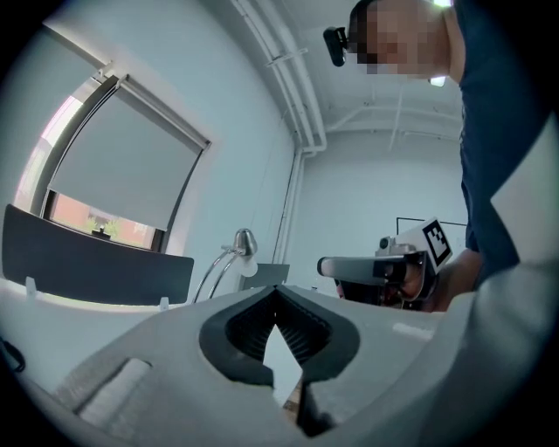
What's the range from the camera to the spot at x=285, y=236?
1.54 meters
Depth of the spot at x=243, y=250 from the viewer?
0.29 meters
Tell me how far into the scene the spot at x=386, y=228 sits, measured from the camera.
1.39 meters
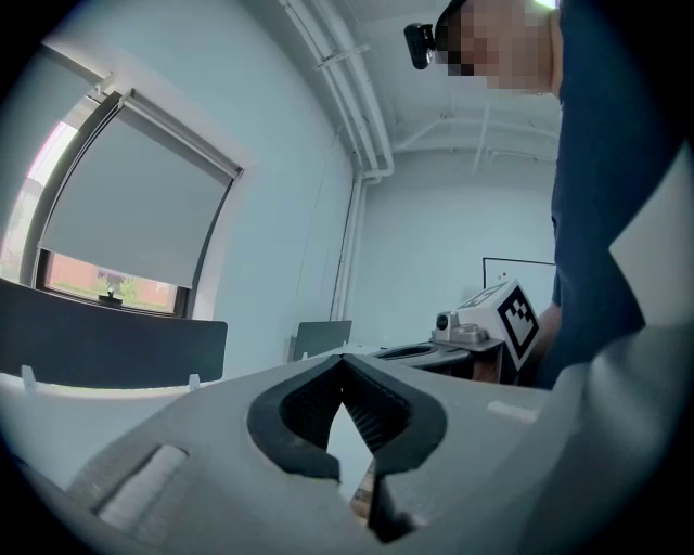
What's the range from the camera to the spot at x=283, y=273?
0.91 meters
Depth of the spot at x=431, y=273 from the viewer?
1.56 meters
Tell me how far into the scene the spot at x=488, y=228 sits, measured from the camera.
1.45 meters
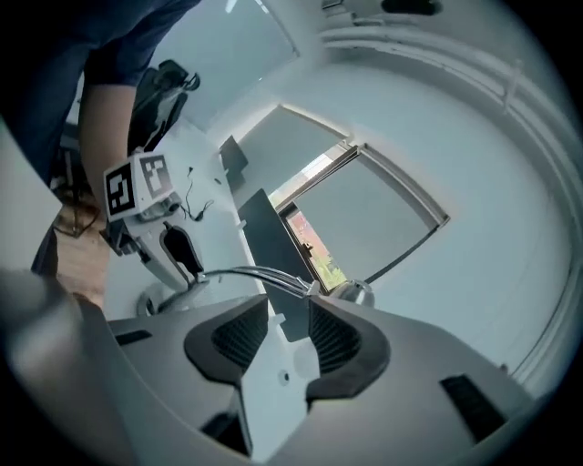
What's the range from the camera to the spot at x=273, y=288?
0.59 meters
Depth of the spot at x=224, y=246 from the viewer?
0.61 meters
Tell me how far into the scene the spot at x=334, y=243 sits, measured from the camera.
0.80 meters
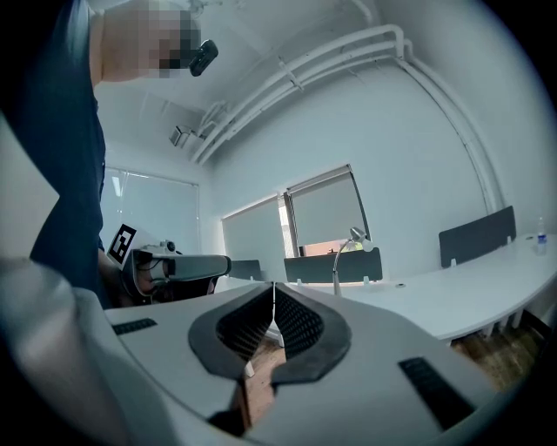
What's the range from the camera to the spot at x=312, y=144?
1.22 meters
Depth of the spot at x=258, y=251 from the viewer?
1.70 meters
Tell me how far into the scene the spot at x=210, y=108 sits, measured from the camera.
1.54 meters
